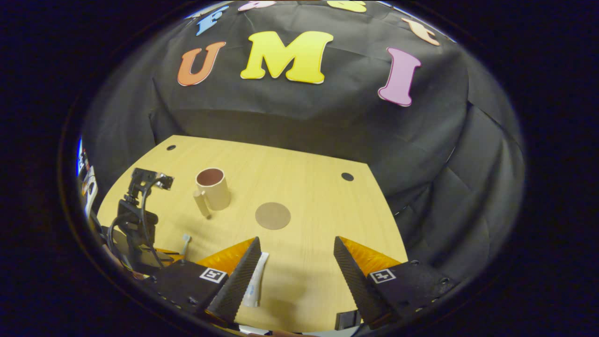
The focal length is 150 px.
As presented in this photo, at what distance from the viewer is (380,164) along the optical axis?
68.5 cm

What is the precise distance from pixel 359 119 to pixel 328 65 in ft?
0.947

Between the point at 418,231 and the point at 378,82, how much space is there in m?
0.878

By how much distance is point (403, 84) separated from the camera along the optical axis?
0.398 metres

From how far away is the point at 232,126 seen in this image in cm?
63.3

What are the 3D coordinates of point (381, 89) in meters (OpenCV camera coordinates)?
(0.321, -0.380, 0.445)

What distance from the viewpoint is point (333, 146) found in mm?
663

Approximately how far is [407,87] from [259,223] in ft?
2.534

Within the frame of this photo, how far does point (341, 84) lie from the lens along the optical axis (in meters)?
0.472

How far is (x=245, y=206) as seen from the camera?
0.375 meters

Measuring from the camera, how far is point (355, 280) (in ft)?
0.240

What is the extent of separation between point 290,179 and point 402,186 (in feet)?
2.243

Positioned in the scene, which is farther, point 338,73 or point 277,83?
point 277,83

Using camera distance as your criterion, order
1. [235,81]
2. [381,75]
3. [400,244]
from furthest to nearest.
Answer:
[235,81]
[381,75]
[400,244]

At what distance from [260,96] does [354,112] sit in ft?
1.315

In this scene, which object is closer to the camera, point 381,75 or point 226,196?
point 226,196

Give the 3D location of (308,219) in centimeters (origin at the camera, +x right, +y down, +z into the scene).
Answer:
(2.1, 13.6, 37.7)

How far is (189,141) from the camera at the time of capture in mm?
626

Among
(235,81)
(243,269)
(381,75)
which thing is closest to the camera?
(243,269)

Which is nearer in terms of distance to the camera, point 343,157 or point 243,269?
point 243,269

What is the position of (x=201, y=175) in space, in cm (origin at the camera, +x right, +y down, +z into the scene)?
(-25.0, 0.6, 32.0)

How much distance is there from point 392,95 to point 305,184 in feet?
1.777

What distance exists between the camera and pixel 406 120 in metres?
0.505
